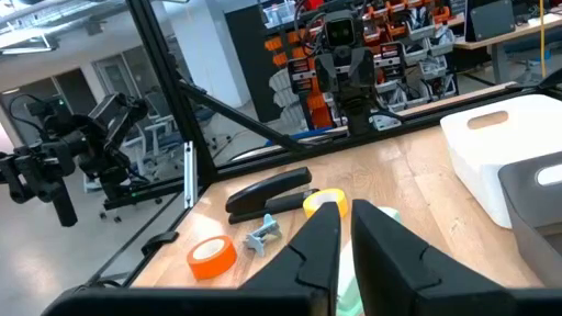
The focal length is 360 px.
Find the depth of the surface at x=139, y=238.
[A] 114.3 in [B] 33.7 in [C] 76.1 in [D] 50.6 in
A

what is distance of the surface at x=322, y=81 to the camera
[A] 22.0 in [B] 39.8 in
A

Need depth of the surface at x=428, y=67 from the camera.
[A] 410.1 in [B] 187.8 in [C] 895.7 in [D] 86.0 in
D

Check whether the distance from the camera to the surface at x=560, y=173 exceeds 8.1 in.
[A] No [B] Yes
B

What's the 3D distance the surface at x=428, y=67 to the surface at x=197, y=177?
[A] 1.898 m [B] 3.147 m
A

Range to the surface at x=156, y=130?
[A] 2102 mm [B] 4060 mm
B

